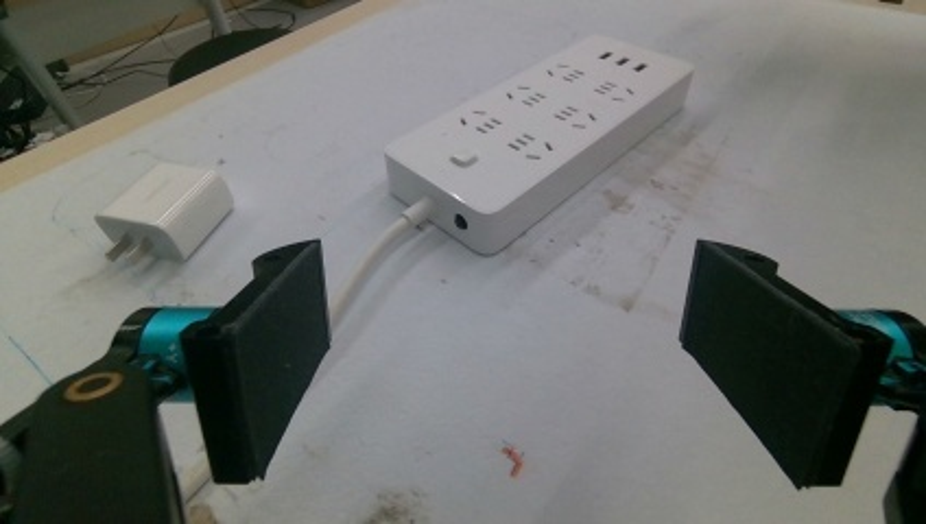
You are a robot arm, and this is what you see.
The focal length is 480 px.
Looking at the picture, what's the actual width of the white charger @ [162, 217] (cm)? 7 cm
